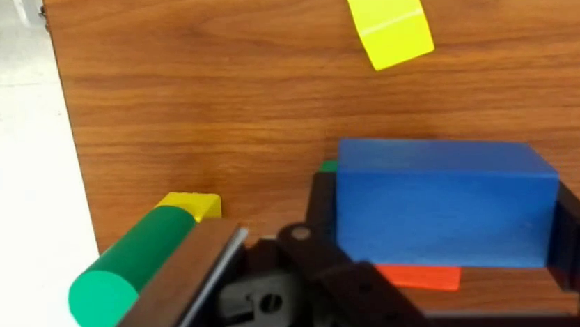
(1) Tell me how far into the scene the point at (175, 140) sits, measured from the camera.
Solution: 27.5 centimetres
(2) Measure how much further back the orange block located at (422, 277) is relative to the point at (373, 295). It may not be in the frame, in which case answer n/a.
Solution: 12.9 centimetres
